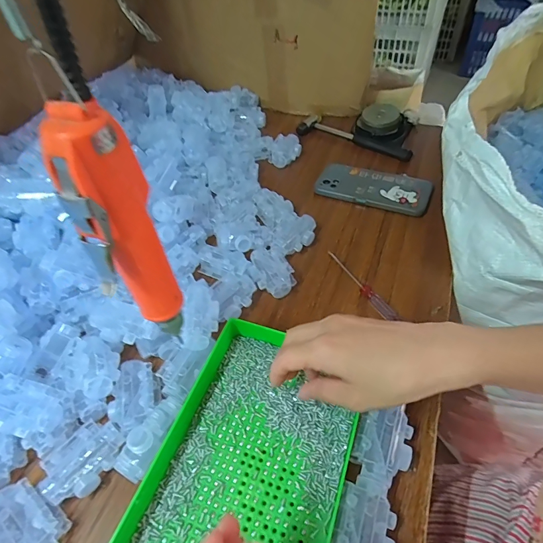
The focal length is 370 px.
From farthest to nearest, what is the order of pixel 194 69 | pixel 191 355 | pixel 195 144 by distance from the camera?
pixel 194 69, pixel 195 144, pixel 191 355

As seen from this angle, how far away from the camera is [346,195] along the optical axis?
0.54 metres

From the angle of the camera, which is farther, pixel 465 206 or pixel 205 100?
pixel 205 100

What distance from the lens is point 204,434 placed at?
1.097ft

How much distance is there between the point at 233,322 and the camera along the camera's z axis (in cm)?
38.4

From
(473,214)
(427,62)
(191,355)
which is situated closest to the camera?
(191,355)

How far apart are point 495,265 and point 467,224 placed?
2.25 inches

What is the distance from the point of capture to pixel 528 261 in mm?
356

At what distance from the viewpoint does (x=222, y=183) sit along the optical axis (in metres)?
0.56

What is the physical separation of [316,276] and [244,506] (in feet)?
0.84

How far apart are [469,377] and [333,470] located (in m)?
0.14

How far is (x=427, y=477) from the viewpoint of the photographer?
308 millimetres

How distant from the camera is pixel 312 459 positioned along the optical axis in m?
0.31

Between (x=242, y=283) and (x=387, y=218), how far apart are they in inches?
9.11

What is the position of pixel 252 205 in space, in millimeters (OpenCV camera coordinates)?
(-27, -94, 526)

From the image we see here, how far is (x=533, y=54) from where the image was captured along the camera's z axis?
582mm

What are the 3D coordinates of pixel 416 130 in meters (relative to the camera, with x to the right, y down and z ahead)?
(0.249, -0.241, 0.635)

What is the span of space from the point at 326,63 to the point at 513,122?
314mm

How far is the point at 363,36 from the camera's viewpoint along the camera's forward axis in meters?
0.61

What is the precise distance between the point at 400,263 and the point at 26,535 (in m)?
0.45

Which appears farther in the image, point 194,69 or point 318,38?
point 194,69

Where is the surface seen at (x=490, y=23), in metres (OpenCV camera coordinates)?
(1.077, -1.221, 1.826)

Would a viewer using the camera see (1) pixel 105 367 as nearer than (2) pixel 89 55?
Yes
